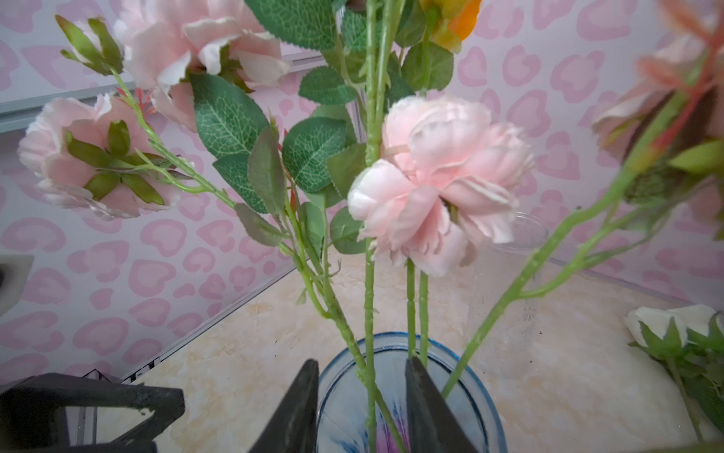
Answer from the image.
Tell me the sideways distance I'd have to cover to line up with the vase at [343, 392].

Measured sideways from the fingers, the position of the vase at [343, 392] is 0.009 m to the left.

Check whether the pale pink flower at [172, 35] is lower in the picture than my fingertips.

No.

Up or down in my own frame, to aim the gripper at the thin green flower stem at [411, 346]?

In the end effector's frame, pointing straight at the thin green flower stem at [411, 346] requires the gripper to move down.

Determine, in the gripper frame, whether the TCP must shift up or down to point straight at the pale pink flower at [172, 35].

For pointing at the pale pink flower at [172, 35], the required vertical shift in the tool frame is up.

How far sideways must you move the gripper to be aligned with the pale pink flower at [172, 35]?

The left/right gap between the gripper fingers and the pale pink flower at [172, 35] measures 0.080 m to the left.

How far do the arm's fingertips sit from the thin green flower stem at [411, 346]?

The thin green flower stem at [411, 346] is located 0.069 m from the end effector's fingertips.

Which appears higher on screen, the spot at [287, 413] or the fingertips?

In the image, the fingertips appear higher than the spot at [287, 413].

